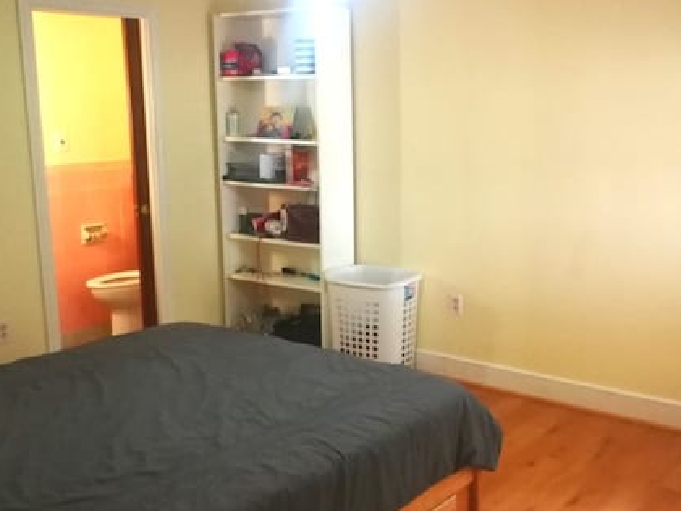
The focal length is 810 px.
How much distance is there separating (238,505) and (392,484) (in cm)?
52

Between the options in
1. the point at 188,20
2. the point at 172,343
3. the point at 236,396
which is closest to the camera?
the point at 236,396

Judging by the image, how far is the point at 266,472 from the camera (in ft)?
7.07

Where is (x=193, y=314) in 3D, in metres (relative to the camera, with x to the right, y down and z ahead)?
(-0.87, 0.35, 4.88)

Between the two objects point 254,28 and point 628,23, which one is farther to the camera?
point 254,28

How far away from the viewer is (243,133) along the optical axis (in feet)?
16.1

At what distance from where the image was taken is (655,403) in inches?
145

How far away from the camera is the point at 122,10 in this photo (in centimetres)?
431

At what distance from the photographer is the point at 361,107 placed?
14.8ft

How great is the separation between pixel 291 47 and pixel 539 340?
2155 millimetres

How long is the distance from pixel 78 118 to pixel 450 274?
2.60m

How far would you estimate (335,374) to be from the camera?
9.43ft

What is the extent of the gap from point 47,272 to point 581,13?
288cm

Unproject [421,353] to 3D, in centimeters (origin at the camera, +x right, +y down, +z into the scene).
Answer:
(46, 55, 455)

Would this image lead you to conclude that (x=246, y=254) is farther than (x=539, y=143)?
Yes

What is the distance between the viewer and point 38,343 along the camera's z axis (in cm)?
416

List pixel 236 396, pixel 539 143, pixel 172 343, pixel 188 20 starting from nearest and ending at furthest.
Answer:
1. pixel 236 396
2. pixel 172 343
3. pixel 539 143
4. pixel 188 20

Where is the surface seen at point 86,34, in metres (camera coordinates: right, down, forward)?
(-1.58, -1.38, 5.18)

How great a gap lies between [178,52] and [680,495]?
135 inches

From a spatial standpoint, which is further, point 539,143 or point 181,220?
point 181,220

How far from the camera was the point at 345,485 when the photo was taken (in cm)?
222

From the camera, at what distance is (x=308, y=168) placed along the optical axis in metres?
4.67

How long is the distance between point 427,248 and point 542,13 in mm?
1378
